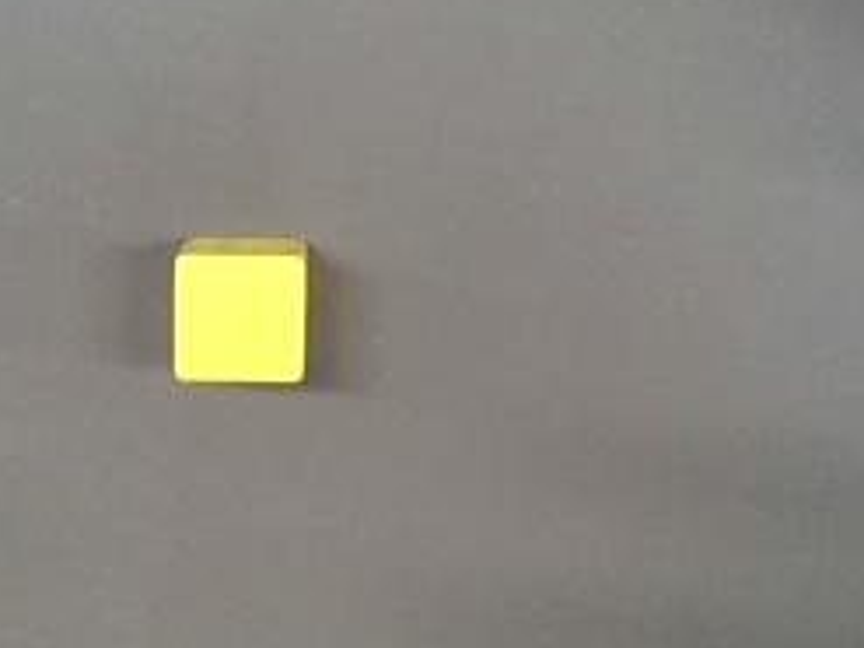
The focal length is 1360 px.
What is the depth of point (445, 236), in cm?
55.7
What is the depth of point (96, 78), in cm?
55.2
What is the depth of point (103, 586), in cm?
58.8
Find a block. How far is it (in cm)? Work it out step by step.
Location: (236, 316)
Edge pixels: (243, 239), (243, 387)
Size in the image = 387 − 239 = 148 px
Actual size ≈ 5.6 cm
Depth = focal length × actual size ÷ size in the image = 1360 × 5.6 ÷ 148 = 51.5 cm
